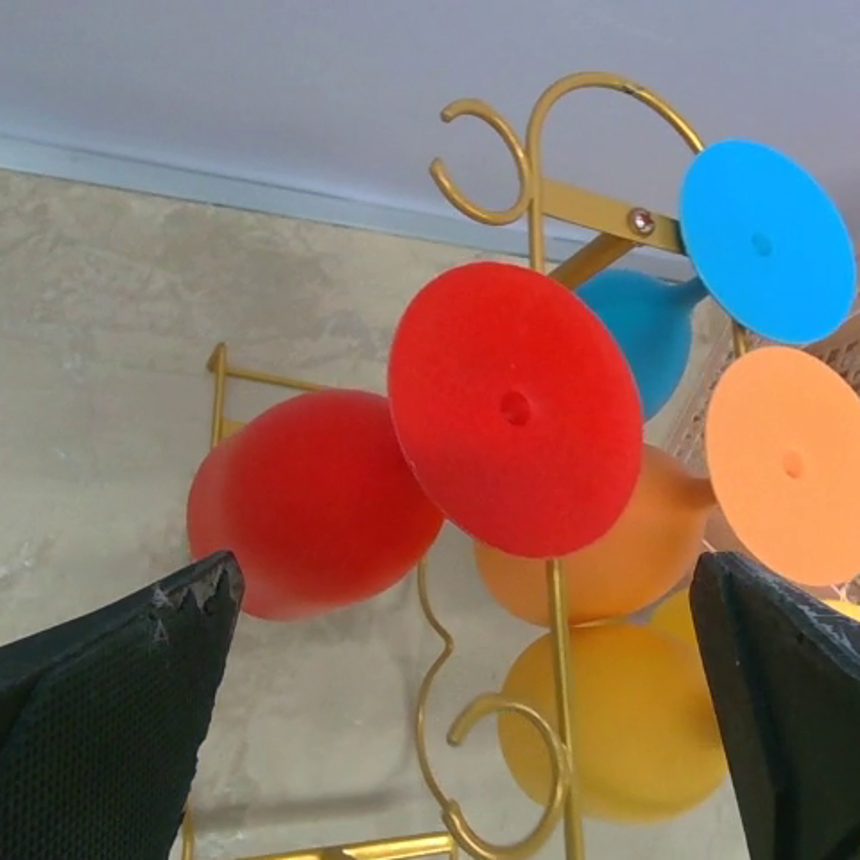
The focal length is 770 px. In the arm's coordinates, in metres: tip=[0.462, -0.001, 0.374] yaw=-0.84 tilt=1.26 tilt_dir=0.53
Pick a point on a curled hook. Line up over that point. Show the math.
Curled hook: at (475, 108)
Spot straight below the gripper: (170, 676)
Gap right in the image ≈ 0.004 m
Gap up in the image ≈ 0.128 m
Image right, in the arm's axes = (cos(yaw), sin(yaw)) = (cos(-0.84), sin(-0.84)) = (0.667, -0.745)
Image up, in the arm's axes = (-sin(yaw), cos(yaw)) = (0.745, 0.667)
Move = gap right * image right + gap up * image up = 0.004 * (0.667, -0.745) + 0.128 * (0.745, 0.667) = (0.098, 0.082) m
Target = tip + move = (0.462, -0.001) + (0.098, 0.082) = (0.560, 0.081) m
Length of the move = sqrt(0.098^2 + 0.082^2) = 0.128 m
Lined up to begin with (within 0.02 m)? 0.128 >= 0.02, so no
